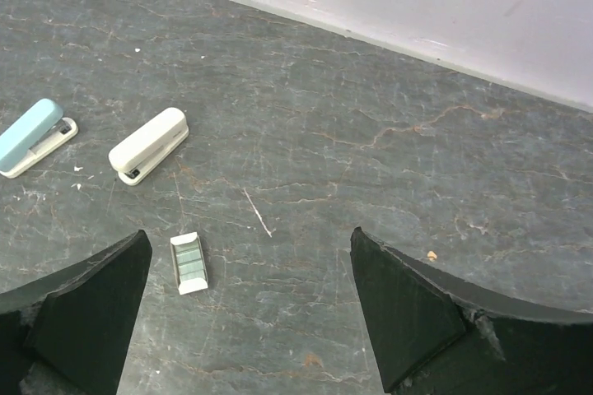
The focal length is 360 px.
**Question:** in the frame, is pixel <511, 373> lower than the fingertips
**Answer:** Yes.

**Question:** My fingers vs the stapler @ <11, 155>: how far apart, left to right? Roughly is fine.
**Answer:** Left 28cm.

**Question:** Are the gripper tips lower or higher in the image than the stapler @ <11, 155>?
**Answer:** Lower.

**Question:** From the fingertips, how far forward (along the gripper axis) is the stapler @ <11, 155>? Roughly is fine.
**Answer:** 22cm.

